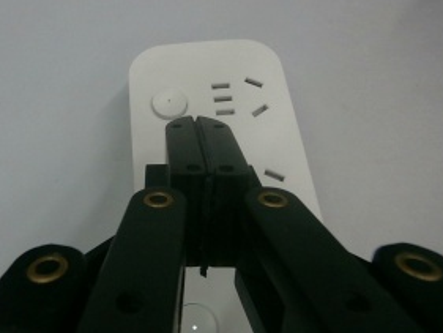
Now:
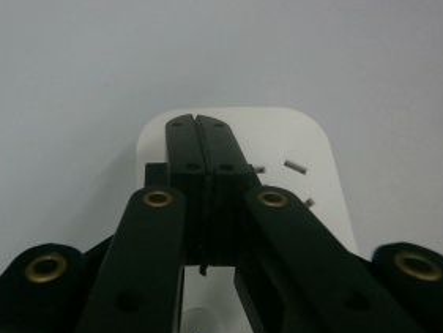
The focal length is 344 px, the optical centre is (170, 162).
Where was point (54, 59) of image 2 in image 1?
[59, 23]
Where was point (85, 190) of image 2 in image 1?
[92, 123]
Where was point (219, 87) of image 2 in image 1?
[199, 38]
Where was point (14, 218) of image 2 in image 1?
[37, 147]
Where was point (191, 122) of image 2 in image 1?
on the gripper
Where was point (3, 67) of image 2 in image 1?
[17, 32]
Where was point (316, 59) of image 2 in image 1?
[281, 10]
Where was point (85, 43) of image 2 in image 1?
[85, 8]
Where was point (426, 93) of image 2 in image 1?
[376, 33]
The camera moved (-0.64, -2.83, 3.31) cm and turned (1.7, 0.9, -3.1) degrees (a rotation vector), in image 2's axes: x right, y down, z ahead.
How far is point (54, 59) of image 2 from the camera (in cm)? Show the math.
Match in image 1: (59, 23)
Lens distortion: small
Without the rotation = (59, 23) rotated by (-1.7, -0.9, 3.1) degrees = (62, 28)
Parallax in y = 28 - 59 = -31 px
Pixels from centre = 28 - 162 = -134 px
Depth = (focal length * move down - pixels from centre * move ahead) / parallax = (344 * (-2.83) - (-134) * 3.31) / (-31) = (-973.52 - (-443.54)) / (-31) = -529.98 / (-31) = 17.1 cm
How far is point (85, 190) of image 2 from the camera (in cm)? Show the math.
Match in image 1: (92, 123)
Lens distortion: small
Without the rotation = (92, 123) rotated by (-1.7, -0.9, 3.1) degrees = (89, 129)
Parallax in y = 129 - 190 = -61 px
Pixels from centre = 129 - 162 = -33 px
Depth = (focal length * move down - pixels from centre * move ahead) / parallax = (344 * (-2.83) - (-33) * 3.31) / (-61) = (-973.52 - (-109.23)) / (-61) = -864.29 / (-61) = 14.2 cm
